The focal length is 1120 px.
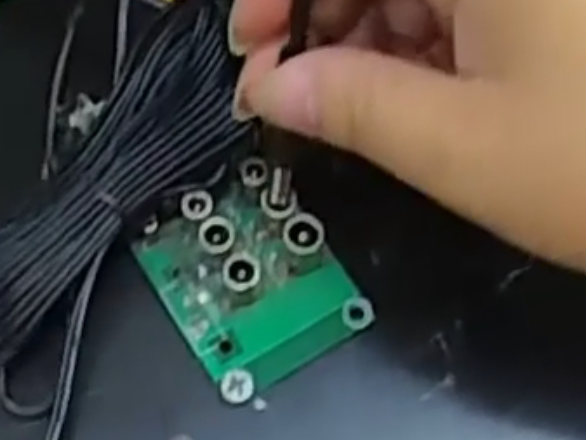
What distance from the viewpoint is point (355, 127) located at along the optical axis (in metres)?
0.220

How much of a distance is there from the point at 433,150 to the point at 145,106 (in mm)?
74

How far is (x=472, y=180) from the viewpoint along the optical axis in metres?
0.206

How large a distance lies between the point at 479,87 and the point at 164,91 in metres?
0.079

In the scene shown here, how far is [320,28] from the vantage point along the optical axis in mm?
239

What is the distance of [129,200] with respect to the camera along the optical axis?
246 mm

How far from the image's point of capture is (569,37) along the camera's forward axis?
7.48 inches

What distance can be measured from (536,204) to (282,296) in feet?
0.251

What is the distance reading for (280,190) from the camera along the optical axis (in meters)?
0.250

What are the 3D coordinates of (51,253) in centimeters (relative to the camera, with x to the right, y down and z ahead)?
(-5.3, 0.7, 24.5)

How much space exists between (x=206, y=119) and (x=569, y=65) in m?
0.088

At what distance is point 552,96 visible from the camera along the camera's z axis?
0.636 ft

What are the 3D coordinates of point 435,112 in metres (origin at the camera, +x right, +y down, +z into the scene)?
(0.026, -0.020, 0.208)

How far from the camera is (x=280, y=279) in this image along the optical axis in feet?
0.858

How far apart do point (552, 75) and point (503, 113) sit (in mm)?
11

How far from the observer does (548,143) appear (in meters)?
0.197

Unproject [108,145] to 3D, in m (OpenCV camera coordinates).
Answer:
(-0.041, -0.017, 0.249)
